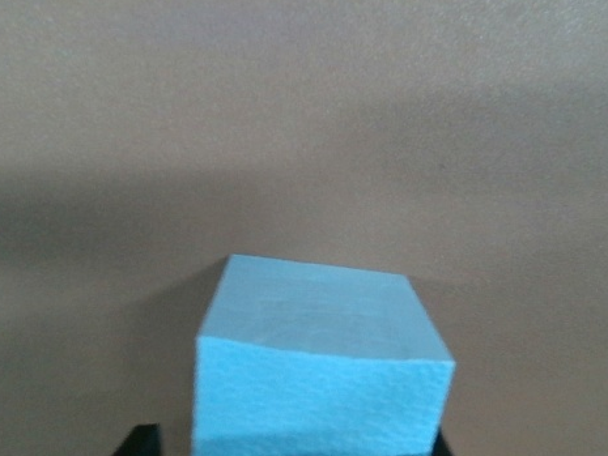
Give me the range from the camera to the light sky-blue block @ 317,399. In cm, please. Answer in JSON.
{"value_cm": 12.0}
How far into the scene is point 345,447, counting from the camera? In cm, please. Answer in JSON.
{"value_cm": 12.3}
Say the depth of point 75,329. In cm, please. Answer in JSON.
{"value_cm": 17.7}
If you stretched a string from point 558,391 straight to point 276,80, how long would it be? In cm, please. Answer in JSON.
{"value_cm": 15.4}
